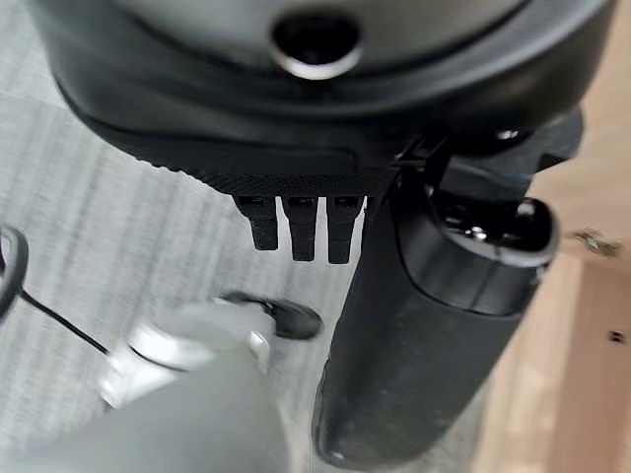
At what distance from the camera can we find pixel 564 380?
596mm

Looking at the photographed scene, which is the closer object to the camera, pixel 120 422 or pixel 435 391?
pixel 435 391

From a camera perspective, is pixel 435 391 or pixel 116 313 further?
pixel 116 313

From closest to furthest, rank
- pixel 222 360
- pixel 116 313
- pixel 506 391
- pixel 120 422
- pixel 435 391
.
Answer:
pixel 435 391 < pixel 120 422 < pixel 222 360 < pixel 116 313 < pixel 506 391

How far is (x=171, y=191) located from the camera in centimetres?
51.1

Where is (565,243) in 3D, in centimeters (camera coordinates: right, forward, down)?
(44.6, 57.7, -0.9)

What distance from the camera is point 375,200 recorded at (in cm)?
10.3

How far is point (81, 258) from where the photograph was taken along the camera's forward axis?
0.48m

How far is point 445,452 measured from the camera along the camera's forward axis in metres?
0.60

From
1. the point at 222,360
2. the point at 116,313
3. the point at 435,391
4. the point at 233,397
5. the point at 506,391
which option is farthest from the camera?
the point at 506,391

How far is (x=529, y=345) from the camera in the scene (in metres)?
0.58

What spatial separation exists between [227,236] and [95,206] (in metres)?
0.21

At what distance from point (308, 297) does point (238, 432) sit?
0.41 metres

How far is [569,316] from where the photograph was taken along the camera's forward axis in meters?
0.60

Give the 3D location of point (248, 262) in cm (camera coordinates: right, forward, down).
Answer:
(-14.5, 53.0, 2.5)

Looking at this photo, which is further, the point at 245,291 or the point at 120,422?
the point at 245,291

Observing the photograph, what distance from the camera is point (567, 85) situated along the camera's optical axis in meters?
0.05

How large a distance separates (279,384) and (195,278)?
0.23 meters

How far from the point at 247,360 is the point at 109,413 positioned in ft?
0.30

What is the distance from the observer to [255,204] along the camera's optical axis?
131mm

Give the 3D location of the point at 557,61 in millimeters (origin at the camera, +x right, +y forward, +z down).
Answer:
(34, 45, -28)

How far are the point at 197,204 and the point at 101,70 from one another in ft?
1.69

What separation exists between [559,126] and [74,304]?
2.021ft
